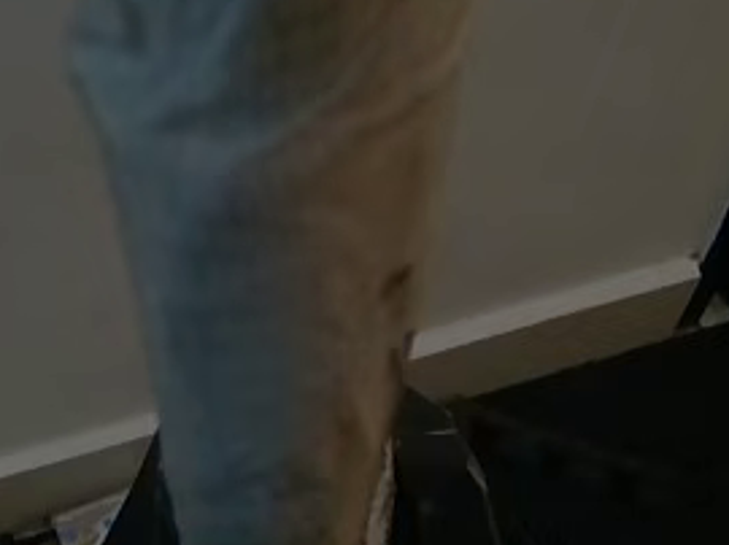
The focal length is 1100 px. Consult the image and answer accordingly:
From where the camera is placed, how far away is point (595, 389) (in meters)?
0.853

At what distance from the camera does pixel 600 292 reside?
0.815m

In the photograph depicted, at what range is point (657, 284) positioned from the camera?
829mm

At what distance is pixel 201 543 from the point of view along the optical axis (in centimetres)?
6.0

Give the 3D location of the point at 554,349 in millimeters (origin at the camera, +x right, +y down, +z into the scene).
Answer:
(139, 57, 831)

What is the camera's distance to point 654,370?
0.871 m

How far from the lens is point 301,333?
5.8 cm

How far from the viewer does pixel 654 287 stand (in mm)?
829

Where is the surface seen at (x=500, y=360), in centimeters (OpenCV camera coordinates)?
(9.8, 6.4, 81.2)

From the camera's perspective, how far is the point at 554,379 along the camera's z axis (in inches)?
33.62

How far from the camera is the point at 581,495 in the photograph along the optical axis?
2.602 feet

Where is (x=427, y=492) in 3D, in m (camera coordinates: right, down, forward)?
(0.004, 0.015, 0.076)
